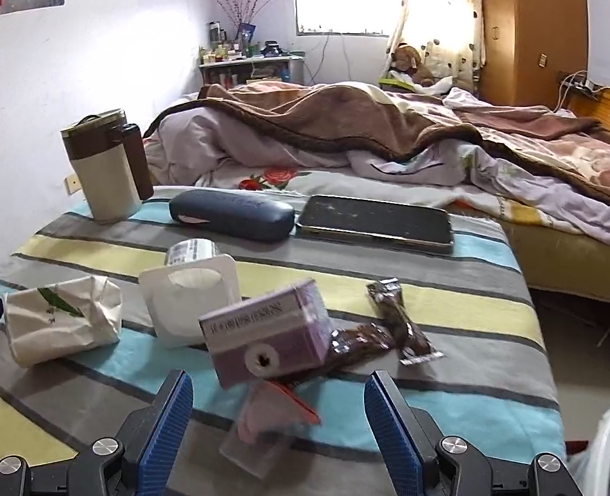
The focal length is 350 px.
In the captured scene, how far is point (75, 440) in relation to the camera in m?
0.147

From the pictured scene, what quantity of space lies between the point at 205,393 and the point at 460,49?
2.895 metres

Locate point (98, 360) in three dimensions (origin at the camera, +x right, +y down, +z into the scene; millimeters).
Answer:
(-145, 76, 203)

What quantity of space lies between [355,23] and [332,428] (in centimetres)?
290.4

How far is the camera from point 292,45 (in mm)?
2506

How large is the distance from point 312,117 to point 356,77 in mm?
2052

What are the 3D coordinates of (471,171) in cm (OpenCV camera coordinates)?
(39.3, -18.8, 73.9)

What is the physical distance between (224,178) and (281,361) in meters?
0.716

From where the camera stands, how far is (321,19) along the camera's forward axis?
2.359m

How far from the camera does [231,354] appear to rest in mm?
148

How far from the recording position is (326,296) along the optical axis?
261 millimetres

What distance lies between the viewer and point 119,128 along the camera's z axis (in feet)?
1.102

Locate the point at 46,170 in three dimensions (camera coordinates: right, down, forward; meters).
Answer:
(-1.111, -0.384, 1.184)

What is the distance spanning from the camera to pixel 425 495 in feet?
0.196

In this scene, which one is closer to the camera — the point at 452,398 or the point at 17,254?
the point at 452,398

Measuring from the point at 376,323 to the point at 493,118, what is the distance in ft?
5.078

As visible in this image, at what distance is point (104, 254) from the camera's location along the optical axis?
32.2 cm

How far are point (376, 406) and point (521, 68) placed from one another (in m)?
2.278

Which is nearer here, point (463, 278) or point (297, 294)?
point (297, 294)

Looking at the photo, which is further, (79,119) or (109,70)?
(109,70)

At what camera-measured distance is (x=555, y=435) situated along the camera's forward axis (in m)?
0.144

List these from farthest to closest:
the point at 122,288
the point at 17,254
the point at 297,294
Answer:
the point at 17,254, the point at 122,288, the point at 297,294

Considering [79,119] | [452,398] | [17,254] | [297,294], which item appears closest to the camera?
[297,294]
